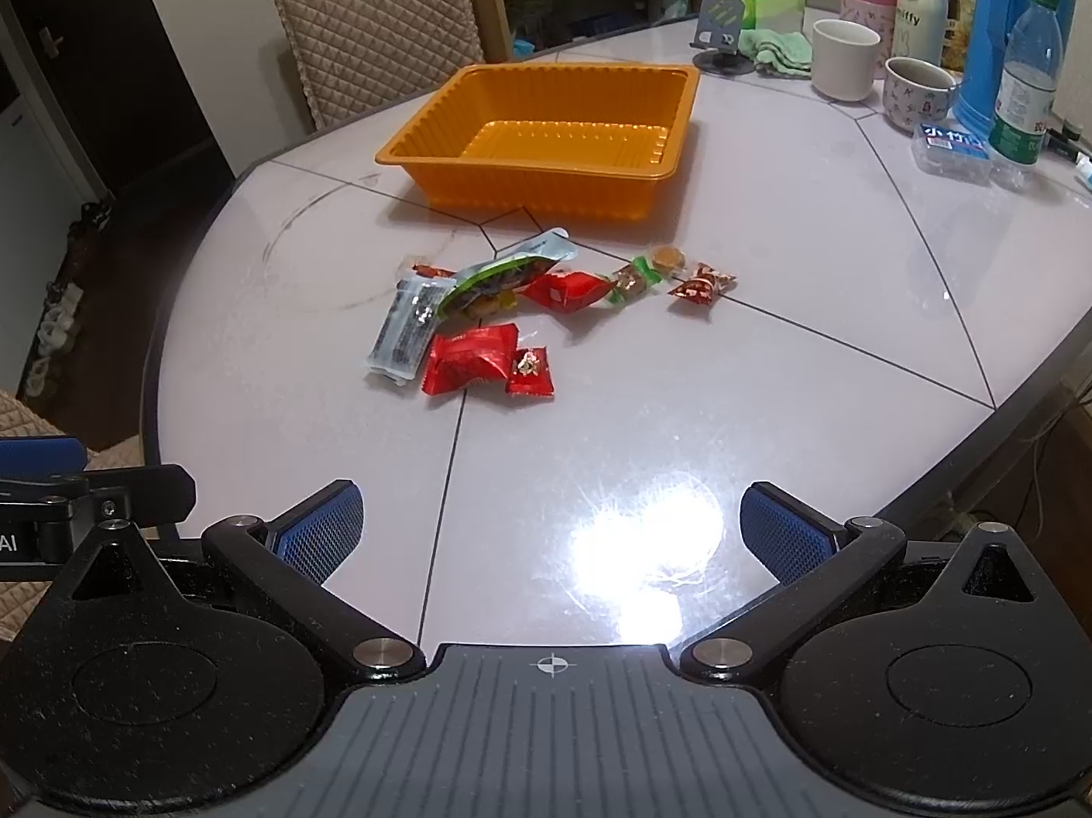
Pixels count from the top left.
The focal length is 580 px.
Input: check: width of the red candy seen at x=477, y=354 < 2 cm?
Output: no
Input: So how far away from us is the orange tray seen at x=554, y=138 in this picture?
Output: 60.1 cm
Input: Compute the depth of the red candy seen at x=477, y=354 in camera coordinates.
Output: 37.9 cm
